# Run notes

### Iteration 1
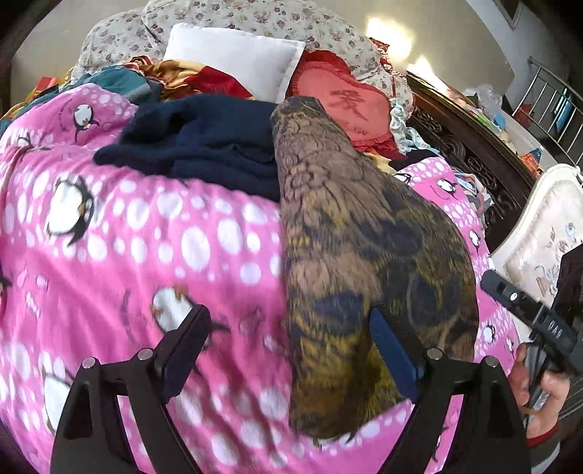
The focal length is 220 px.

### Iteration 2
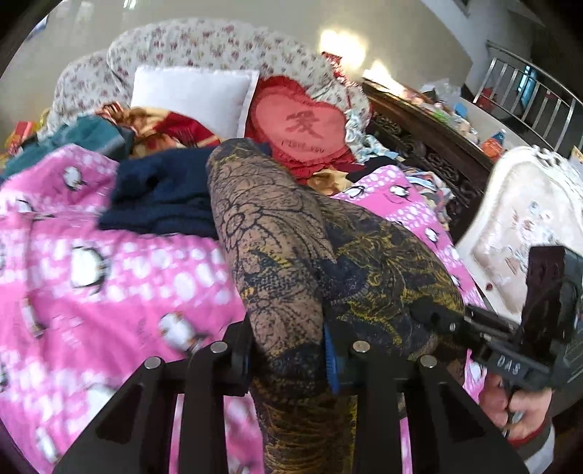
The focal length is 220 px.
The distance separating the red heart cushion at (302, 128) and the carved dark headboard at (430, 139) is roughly 23.4 inches.
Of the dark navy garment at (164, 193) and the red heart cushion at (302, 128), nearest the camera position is the dark navy garment.
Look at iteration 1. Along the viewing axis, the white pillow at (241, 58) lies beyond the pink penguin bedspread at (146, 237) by 12.1 inches.
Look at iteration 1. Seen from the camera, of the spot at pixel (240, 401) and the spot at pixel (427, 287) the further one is the spot at pixel (427, 287).
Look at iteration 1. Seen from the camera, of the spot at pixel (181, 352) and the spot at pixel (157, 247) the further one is the spot at pixel (157, 247).
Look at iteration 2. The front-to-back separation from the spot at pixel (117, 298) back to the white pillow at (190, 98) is 12.8 inches.
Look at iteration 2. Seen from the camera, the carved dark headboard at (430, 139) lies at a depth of 30.0 inches.
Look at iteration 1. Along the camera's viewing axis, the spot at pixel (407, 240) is 5.6 inches out.
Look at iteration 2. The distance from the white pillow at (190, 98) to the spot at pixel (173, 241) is 20.3 inches.
